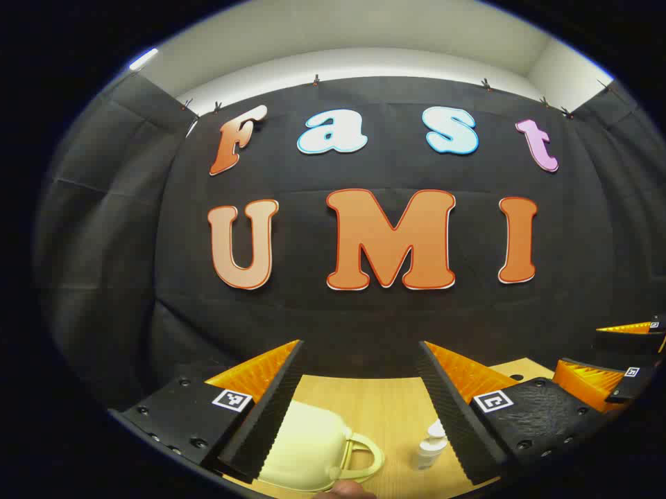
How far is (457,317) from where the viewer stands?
55.0 centimetres

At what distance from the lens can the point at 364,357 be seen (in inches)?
23.84

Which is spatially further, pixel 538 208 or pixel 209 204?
pixel 209 204

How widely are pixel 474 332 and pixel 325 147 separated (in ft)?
2.589

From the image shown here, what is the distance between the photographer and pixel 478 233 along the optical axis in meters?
0.531

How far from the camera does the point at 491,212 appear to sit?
523 mm

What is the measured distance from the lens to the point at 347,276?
0.584 meters

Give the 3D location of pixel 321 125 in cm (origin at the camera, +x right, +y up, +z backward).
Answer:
(-5.0, 44.5, -60.6)

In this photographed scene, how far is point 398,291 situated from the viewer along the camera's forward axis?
1.950 feet

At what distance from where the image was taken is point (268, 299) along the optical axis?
66.1cm

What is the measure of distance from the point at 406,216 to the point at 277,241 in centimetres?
37.9

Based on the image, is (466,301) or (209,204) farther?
(209,204)

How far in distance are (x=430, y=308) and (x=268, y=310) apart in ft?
1.626

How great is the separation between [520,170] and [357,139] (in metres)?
0.557

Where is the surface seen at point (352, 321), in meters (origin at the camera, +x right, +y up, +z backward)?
(0.054, -0.239, -0.619)

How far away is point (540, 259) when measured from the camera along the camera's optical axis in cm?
47.1

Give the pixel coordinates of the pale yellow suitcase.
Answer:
(304, 443)
